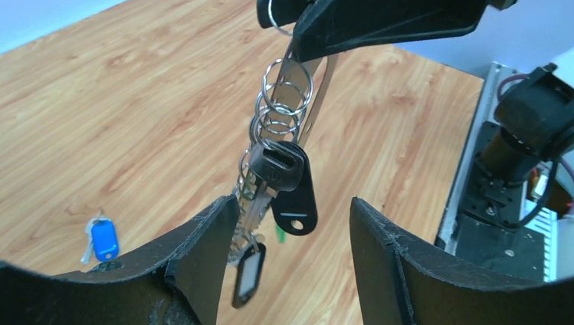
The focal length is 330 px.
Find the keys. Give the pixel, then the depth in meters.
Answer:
(278, 167), 0.133 meters

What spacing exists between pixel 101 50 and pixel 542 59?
0.805 m

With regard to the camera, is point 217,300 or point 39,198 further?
point 39,198

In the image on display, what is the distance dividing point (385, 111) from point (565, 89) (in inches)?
9.20

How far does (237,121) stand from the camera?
485mm

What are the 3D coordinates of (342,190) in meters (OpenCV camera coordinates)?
(0.070, 0.036, 0.421)

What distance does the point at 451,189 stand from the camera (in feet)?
1.440

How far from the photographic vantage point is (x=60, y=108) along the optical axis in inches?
18.61

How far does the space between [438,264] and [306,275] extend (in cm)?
28.3

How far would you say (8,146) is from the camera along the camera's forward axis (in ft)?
1.379

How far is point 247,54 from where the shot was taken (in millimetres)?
600

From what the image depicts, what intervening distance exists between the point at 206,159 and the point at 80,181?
0.490 ft

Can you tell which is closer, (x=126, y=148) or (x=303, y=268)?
(x=303, y=268)

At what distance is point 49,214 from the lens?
14.40 inches

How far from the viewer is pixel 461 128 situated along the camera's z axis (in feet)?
1.708

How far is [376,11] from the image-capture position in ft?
0.406

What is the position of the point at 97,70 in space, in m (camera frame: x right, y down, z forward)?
(-0.304, -0.148, 0.534)

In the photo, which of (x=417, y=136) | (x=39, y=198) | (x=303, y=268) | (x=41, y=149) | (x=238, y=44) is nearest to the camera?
(x=303, y=268)
